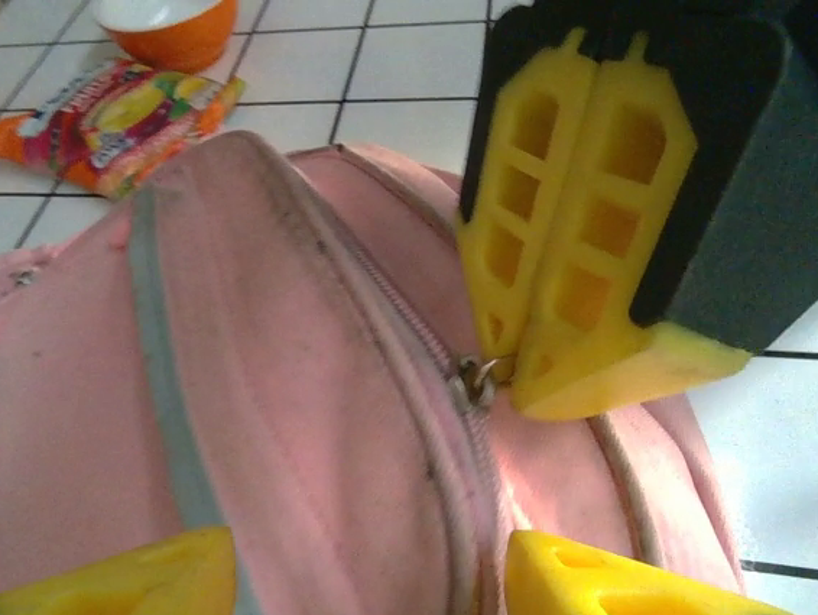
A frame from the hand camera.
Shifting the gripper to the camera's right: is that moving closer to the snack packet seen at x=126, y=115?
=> no
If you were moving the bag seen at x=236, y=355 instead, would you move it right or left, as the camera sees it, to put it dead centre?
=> right
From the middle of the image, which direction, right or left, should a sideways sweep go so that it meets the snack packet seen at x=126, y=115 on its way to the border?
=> left
